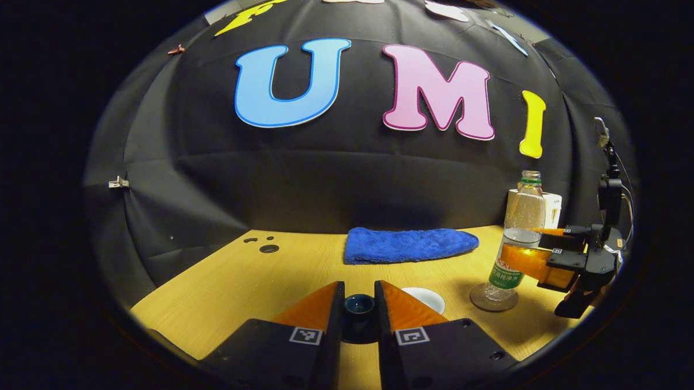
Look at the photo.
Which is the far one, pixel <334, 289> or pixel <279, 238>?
Pixel <279, 238>
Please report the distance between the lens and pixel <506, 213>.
Around 47.4 centimeters
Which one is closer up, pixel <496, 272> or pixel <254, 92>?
Pixel <496, 272>
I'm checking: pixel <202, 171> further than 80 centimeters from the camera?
No
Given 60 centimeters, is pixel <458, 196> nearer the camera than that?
Yes
